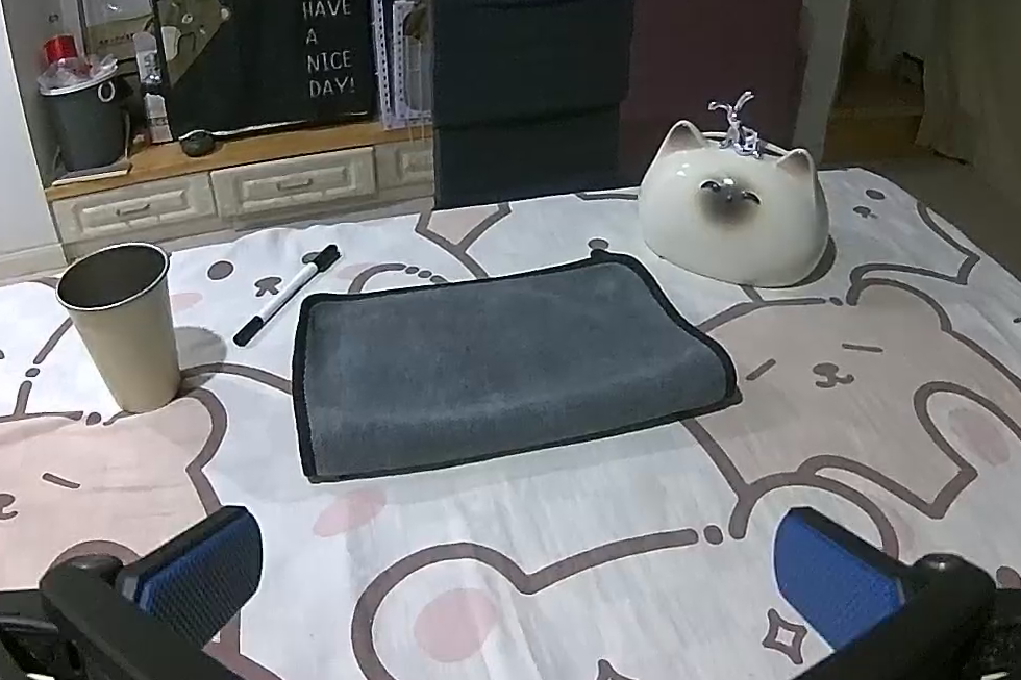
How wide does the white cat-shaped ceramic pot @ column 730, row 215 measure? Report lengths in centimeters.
17.3 centimeters

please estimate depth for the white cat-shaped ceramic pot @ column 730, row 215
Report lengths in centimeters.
63.3 centimeters

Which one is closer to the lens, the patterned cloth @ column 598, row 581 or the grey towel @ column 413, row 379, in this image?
the patterned cloth

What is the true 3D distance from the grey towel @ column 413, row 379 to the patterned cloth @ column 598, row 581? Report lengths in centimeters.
19.9 centimeters

